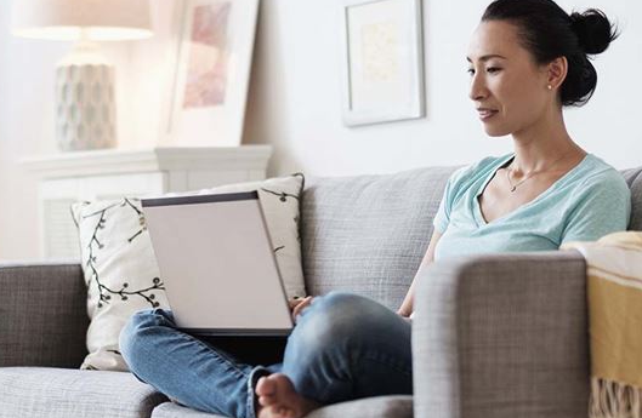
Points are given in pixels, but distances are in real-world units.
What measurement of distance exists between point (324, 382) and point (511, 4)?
32.8 inches

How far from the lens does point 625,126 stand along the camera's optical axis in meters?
3.03

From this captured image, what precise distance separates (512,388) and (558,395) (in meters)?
0.08

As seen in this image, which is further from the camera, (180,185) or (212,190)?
(180,185)

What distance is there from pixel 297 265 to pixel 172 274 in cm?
68

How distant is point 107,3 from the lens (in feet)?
13.1

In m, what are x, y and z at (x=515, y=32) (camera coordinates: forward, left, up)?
(2.59, -0.35, 0.32)

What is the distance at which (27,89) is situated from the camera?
4.45 m

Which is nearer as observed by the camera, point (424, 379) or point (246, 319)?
point (424, 379)

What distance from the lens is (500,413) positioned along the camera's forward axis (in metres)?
1.98

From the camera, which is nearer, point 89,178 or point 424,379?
point 424,379

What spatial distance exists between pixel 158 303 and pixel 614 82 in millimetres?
1084

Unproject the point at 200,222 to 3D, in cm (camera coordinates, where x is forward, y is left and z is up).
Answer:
(236, 20, -2)

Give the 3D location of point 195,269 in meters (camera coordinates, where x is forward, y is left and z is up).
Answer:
(2.41, 0.21, -0.10)

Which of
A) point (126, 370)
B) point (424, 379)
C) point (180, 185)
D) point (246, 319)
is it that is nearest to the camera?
point (424, 379)

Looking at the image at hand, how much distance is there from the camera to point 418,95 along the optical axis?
350 centimetres

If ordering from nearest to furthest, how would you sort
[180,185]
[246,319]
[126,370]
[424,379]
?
[424,379]
[246,319]
[126,370]
[180,185]

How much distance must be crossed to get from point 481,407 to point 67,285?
1500mm

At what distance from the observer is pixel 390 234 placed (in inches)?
117

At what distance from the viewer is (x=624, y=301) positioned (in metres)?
2.03

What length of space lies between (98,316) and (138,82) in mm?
1390

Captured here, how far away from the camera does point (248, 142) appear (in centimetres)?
406

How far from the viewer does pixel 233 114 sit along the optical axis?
397cm
